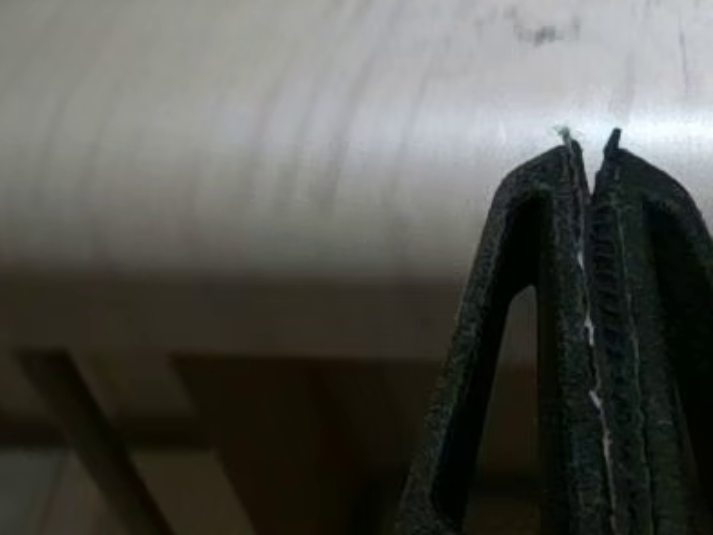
Prompt: does the spot at (322, 427) sit closer to the lens than the spot at (263, 106) does
Reply YES or NO.
Response: NO

Prompt: Who's farther from the camera here, the spot at (42, 4) or the spot at (407, 171)?
Response: spot at (42, 4)

Prompt: Give me the range from the camera to the spot at (68, 118). In centimeters, please. Digits only.
Response: 32.4

Prompt: camera to the spot at (242, 287) distance pls
In centimeters, please. Digits only.
Response: 31.8

Prompt: Depth reading at the spot at (322, 87)? In centimeters, please. Digits only.
Response: 31.7

